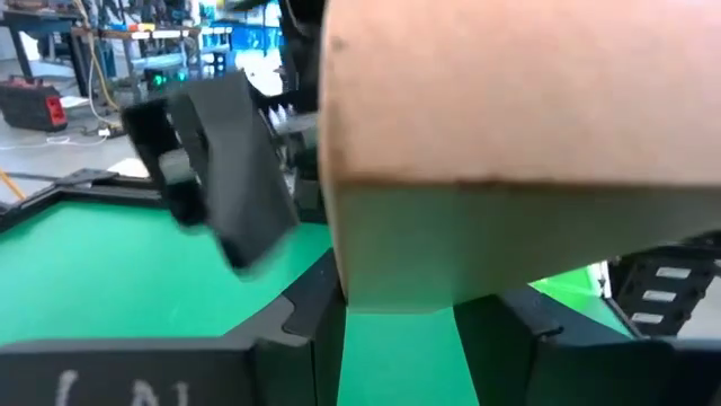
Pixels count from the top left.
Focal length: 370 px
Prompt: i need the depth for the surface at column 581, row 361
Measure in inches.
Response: 1.9 in

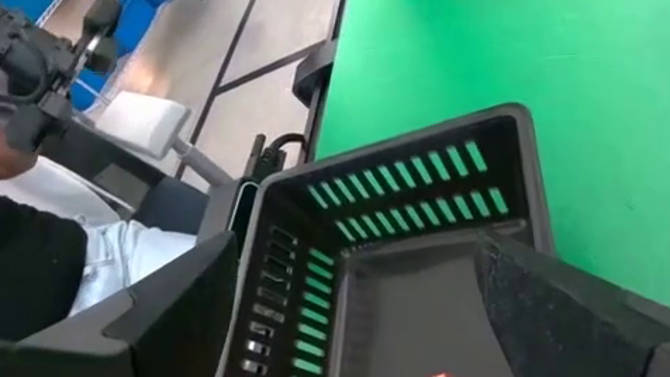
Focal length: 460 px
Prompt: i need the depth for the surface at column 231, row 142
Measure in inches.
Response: 73.3 in

